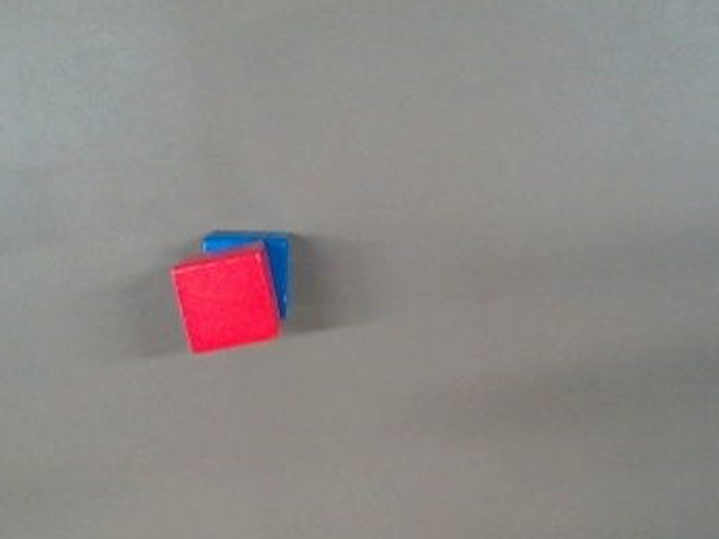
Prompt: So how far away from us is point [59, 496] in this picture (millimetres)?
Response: about 539 millimetres

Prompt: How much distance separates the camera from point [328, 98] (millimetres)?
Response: about 512 millimetres

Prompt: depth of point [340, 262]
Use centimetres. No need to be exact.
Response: about 53 centimetres

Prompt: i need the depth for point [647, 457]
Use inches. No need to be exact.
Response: about 22 inches

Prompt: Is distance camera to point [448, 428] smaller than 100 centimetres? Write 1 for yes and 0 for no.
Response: 1

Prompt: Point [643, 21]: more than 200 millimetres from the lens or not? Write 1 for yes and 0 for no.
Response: 1

